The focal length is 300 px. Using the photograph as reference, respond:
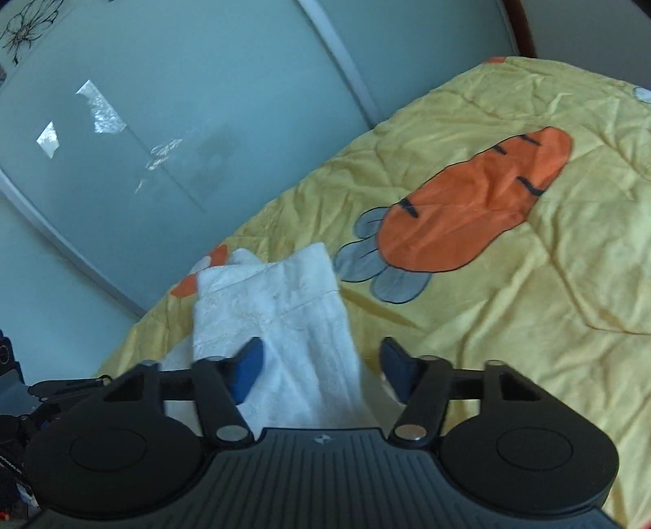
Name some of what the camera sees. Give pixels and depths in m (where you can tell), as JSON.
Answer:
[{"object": "pants", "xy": [293, 309]}, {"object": "pale sliding wardrobe door", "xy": [163, 122], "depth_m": 0.531}, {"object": "quilt", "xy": [529, 285], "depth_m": 0.146}]

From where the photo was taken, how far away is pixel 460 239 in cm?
18.9

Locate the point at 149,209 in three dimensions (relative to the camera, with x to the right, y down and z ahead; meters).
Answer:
(-0.396, -0.144, 0.615)

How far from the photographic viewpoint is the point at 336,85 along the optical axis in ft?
2.107

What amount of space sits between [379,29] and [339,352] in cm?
83.7

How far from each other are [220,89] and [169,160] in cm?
19.2

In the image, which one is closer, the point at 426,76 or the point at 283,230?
the point at 283,230

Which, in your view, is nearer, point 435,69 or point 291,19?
point 291,19

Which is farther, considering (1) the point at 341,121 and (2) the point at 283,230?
(1) the point at 341,121

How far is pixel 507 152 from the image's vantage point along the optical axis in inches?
8.22

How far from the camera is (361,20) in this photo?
0.579 meters

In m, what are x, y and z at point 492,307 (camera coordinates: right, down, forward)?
(0.097, 0.020, 0.151)

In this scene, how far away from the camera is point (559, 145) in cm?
18.4

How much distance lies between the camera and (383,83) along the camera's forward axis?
2.293ft

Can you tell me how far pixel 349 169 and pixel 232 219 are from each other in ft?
1.606

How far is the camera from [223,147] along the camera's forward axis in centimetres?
62.3

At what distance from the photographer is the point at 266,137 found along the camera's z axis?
651 mm

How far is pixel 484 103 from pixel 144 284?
80.9 centimetres
